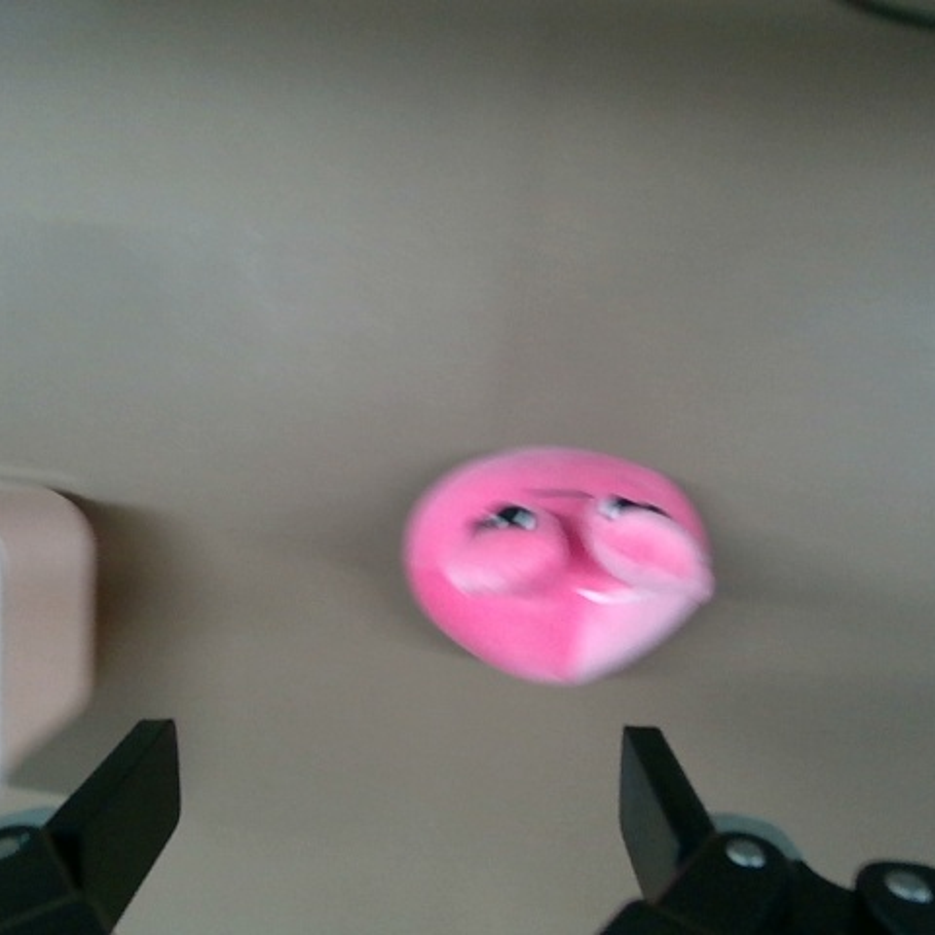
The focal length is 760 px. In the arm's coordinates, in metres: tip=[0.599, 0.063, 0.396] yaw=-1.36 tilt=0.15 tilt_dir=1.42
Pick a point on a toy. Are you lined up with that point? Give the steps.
Toy: at (558, 560)
Where the gripper would land: (491, 567)
Gap right in the image ≈ 0.032 m
Gap up in the image ≈ 0.002 m
Image right, in the arm's axes = (cos(yaw), sin(yaw)) = (cos(-1.36), sin(-1.36)) = (0.209, -0.978)
Image up, in the arm's axes = (-sin(yaw), cos(yaw)) = (0.978, 0.209)
Move = gap right × image right + gap up × image up = 0.032 × (0.209, -0.978) + 0.002 × (0.978, 0.209) = (0.009, -0.031) m
Goal = tip + move = (0.599, 0.063) + (0.009, -0.031) = (0.608, 0.032) m
Distance to move = √(0.009² + (-0.031)²) = 0.032 m
Lined up (within 0.02 m)? 0.032 ≥ 0.02, so no
